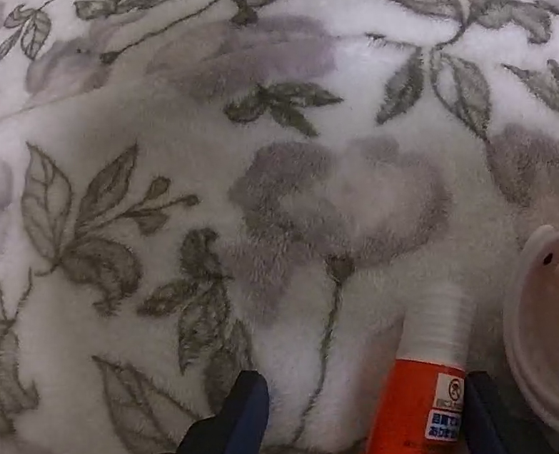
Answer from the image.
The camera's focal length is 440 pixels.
Of pixel (x=46, y=106) and pixel (x=16, y=63), the more distant from the viewpoint is pixel (x=16, y=63).
Along the camera's viewing axis, the floral blanket at (x=147, y=135) is 15.5 cm out.
Straight-line distance, the floral blanket at (x=147, y=135) to pixel (x=16, y=63): 11.1 cm.
Pixel (x=201, y=347) is at a depth of 12.9 cm.
The depth gap between pixel (x=515, y=357) and the farther pixel (x=400, y=283) is 2.2 cm.
The range from the camera to pixel (x=267, y=442) is 11.7 cm.
